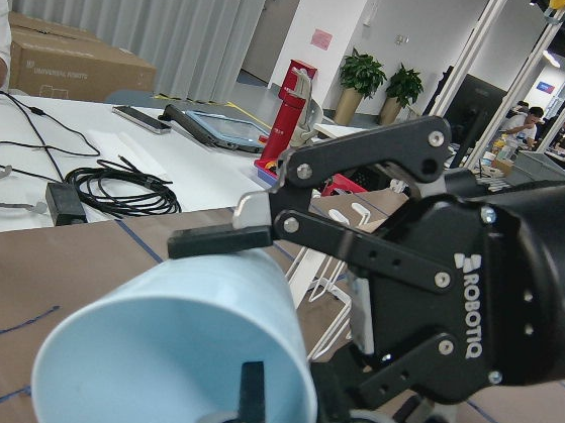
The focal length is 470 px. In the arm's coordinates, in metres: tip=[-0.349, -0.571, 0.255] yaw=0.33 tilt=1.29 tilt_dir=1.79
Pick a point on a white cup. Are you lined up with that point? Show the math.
White cup: at (146, 360)
Where the gripper would land, going straight down: (295, 389)
Error right in the picture ≈ -0.051 m
Error up in the picture ≈ 0.024 m
Picture right, in the arm's axes = (cos(yaw), sin(yaw)) = (cos(0.33), sin(0.33)) = (0.946, 0.324)
Picture up, in the arm's axes = (-sin(yaw), cos(yaw)) = (-0.324, 0.946)
Move = error right * picture right + error up * picture up = -0.051 * (0.946, 0.324) + 0.024 * (-0.324, 0.946) = (-0.056, 0.006) m
Goal = tip + move = (-0.349, -0.571) + (-0.056, 0.006) = (-0.405, -0.565) m
Distance to move = sqrt((-0.056)^2 + 0.006^2) = 0.056 m
Lined up (within 0.02 m)? 0.056 >= 0.02, so no
